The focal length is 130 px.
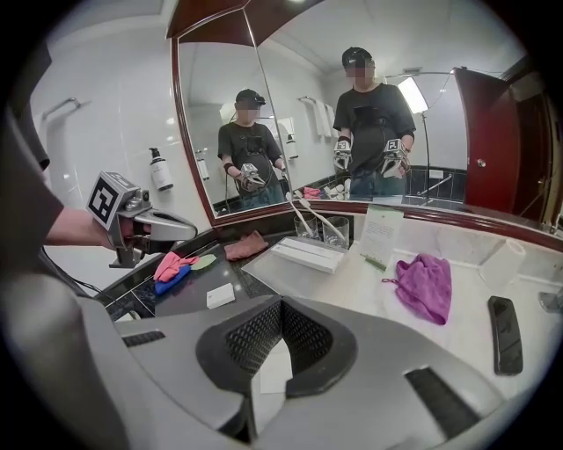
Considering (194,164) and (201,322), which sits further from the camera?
(194,164)

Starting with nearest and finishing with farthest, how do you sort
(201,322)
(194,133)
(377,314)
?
(201,322) < (377,314) < (194,133)

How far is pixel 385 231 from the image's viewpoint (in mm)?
262

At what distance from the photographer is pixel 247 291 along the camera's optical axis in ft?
1.054

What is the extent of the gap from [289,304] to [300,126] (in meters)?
1.217

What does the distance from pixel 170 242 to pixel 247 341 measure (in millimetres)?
204

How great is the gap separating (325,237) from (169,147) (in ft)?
2.257

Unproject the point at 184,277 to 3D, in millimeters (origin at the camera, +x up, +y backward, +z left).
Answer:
(-193, -422, 380)

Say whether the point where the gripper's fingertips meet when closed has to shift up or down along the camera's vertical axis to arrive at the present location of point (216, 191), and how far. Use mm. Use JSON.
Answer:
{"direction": "up", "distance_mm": 216}

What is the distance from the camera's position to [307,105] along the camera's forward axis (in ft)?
3.047

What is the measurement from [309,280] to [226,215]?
0.452 m

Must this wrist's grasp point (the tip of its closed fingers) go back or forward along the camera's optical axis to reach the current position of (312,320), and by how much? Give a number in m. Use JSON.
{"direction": "back", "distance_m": 0.039}

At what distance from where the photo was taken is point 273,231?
57.9 centimetres

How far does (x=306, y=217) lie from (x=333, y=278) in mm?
253

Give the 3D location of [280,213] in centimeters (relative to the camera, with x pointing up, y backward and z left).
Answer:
(5.8, -53.5, 1.2)

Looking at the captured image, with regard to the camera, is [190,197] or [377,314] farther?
[190,197]

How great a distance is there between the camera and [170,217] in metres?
0.209

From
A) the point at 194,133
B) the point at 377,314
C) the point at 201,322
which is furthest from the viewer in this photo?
the point at 194,133

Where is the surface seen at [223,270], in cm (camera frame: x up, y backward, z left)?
(-15.0, -42.6, 20.9)

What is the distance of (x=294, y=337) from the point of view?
83 millimetres

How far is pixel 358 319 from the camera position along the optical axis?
0.061 meters

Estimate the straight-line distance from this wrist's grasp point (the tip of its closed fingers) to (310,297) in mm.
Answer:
163

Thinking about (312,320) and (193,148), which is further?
(193,148)

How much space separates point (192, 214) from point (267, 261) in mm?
411

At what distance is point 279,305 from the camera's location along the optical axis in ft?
0.309

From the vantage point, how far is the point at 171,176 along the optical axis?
0.418 metres

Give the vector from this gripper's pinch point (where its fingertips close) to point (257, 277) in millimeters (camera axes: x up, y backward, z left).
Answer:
(-64, -188, 53)
